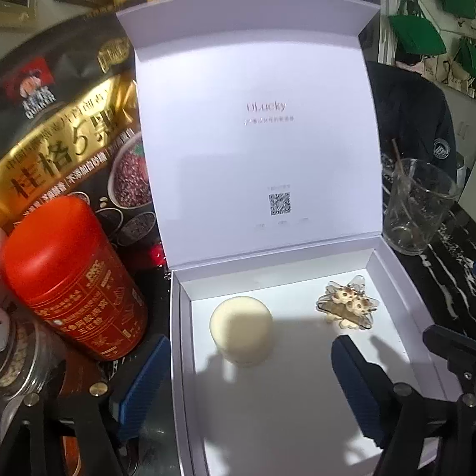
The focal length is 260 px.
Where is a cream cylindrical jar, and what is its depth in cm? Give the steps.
Position in the image: (241, 331)
Endpoints: (209, 330), (273, 330)
Size in pixels = 273 - 209 = 64 px
Physical size ~ 5.3 cm
Distance = focal length * physical size / size in pixels = 260 * 5.3 / 64 = 21.5 cm
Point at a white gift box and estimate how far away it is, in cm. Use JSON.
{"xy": [184, 374], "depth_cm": 19.8}
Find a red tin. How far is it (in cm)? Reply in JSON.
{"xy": [71, 278], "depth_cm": 15.1}
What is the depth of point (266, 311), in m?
0.214
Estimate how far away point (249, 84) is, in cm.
18.4
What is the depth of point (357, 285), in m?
0.277
